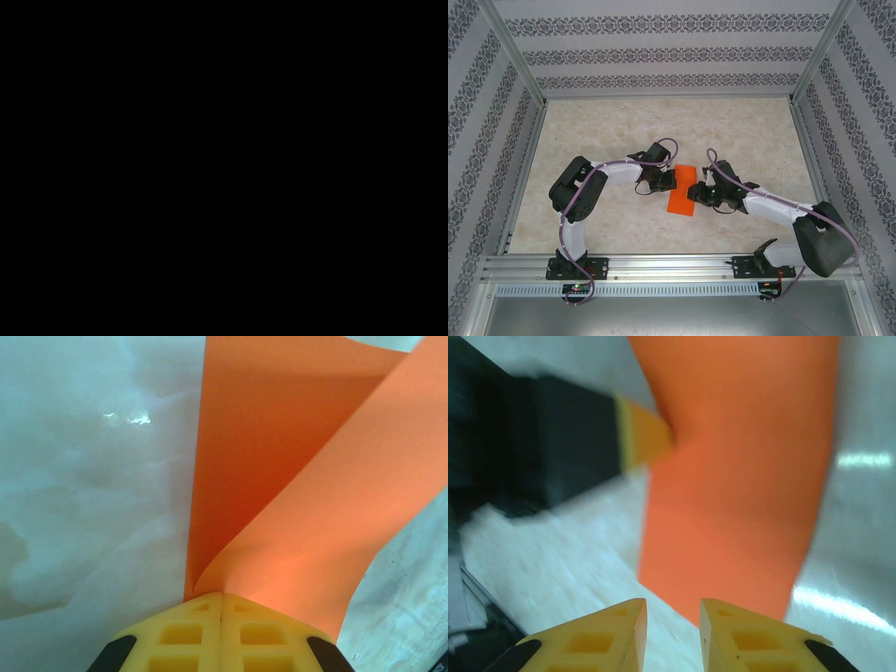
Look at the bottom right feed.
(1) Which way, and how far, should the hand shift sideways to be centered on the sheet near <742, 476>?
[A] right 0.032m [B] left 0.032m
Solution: A
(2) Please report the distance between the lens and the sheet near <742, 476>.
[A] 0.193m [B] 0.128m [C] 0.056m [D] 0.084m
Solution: B
